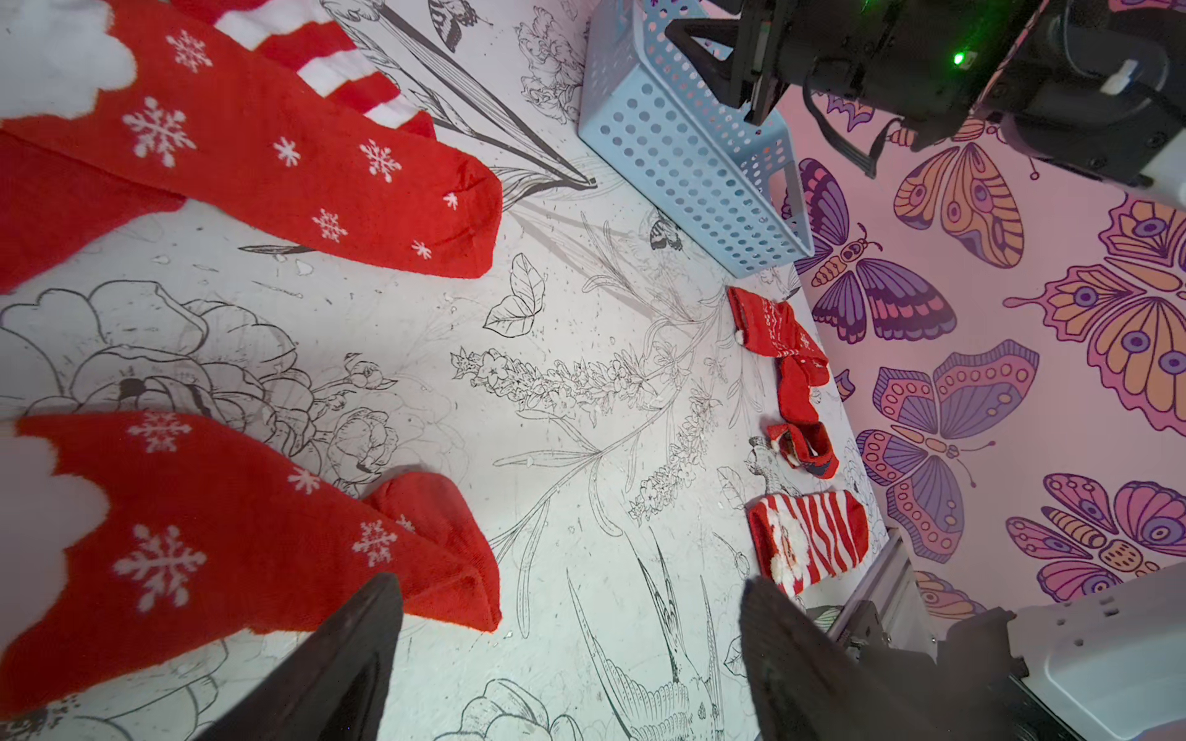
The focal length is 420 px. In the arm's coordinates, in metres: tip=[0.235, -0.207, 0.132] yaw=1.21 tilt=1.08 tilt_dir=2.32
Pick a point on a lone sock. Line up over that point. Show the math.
Lone sock: at (224, 545)
Spot straight below the gripper: (421, 589)
Offset right in the image ≈ -0.063 m
Offset up in the image ≈ 0.014 m
Image right, in the arm's axes = (cos(yaw), sin(yaw)) = (cos(1.21), sin(1.21)) = (0.353, 0.936)
Image up, in the arm's axes = (-sin(yaw), cos(yaw)) = (-0.936, 0.353)
Move = offset right × image right + offset up × image up = -0.063 × (0.353, 0.936) + 0.014 × (-0.936, 0.353) = (-0.035, -0.054) m
Goal = tip + move = (0.235, -0.207) + (-0.035, -0.054) = (0.200, -0.261) m
Length of the move = √((-0.035)² + (-0.054)²) = 0.064 m
Lined up before moving (within 0.02 m)? 0.064 ≥ 0.02, so no
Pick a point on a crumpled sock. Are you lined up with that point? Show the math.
Crumpled sock: at (802, 449)
Spot straight below the gripper: (421, 589)
Offset right in the image ≈ 0.376 m
Offset up in the image ≈ 0.110 m
Image right, in the arm's axes = (cos(yaw), sin(yaw)) = (cos(1.21), sin(1.21)) = (0.353, 0.936)
Image up, in the arm's axes = (-sin(yaw), cos(yaw)) = (-0.936, 0.353)
Move = offset right × image right + offset up × image up = 0.376 × (0.353, 0.936) + 0.110 × (-0.936, 0.353) = (0.030, 0.391) m
Goal = tip + move = (0.235, -0.207) + (0.030, 0.391) = (0.265, 0.184) m
Length of the move = √(0.030² + 0.391²) = 0.392 m
Lined up (within 0.02 m)? 0.392 ≥ 0.02, so no
